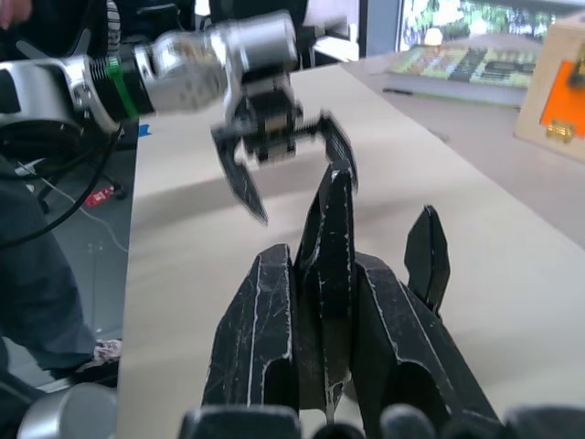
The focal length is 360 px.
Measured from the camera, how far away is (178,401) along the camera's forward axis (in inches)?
9.43

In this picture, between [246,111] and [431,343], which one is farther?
[246,111]

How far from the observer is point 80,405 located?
383 mm

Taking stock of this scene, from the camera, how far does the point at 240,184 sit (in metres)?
0.304

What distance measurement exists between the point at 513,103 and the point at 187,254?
487 mm

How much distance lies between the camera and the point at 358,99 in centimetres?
58.2

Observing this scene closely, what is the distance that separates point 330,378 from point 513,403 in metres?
0.205

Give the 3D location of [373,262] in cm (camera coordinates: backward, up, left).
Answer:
(-8.0, -0.9, -1.7)

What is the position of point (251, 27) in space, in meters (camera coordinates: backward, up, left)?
(-0.274, 0.149, 0.035)

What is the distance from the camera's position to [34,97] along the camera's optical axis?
11.13 inches

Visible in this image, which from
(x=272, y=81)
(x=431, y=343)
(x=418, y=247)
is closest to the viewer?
(x=431, y=343)

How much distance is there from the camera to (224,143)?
0.301 meters

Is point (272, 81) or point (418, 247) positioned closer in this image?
point (418, 247)

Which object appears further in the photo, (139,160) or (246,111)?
(139,160)

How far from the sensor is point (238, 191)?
0.307 m

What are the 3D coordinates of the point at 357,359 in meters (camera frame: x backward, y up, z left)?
(-0.074, -0.028, -0.013)

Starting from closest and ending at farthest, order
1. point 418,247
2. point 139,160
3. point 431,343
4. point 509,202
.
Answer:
point 431,343 → point 418,247 → point 509,202 → point 139,160

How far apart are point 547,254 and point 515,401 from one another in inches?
5.58

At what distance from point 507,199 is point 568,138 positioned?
0.123 m

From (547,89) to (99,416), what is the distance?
0.615m

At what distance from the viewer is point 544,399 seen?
22.1cm

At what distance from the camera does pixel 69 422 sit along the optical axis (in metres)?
0.367

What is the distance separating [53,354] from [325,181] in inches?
42.73
